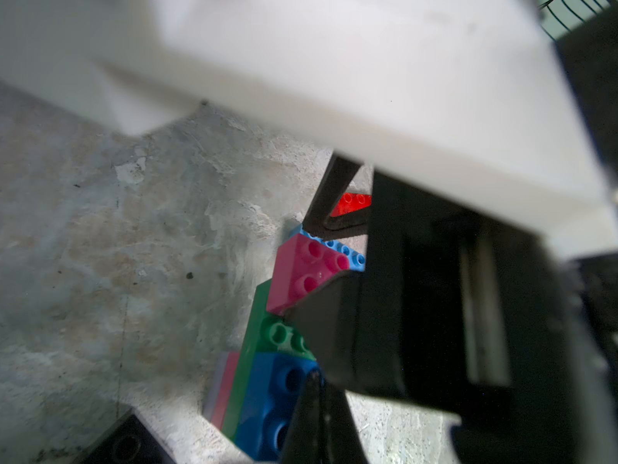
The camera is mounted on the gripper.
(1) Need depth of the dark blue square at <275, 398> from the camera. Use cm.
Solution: 9.3 cm
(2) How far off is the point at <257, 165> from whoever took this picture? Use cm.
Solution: 21.5 cm
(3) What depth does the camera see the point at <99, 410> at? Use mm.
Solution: 126 mm
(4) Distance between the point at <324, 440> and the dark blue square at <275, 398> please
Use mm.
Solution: 33 mm
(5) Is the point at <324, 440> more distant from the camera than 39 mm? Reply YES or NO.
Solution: YES
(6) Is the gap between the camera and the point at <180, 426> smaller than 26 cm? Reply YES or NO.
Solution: YES
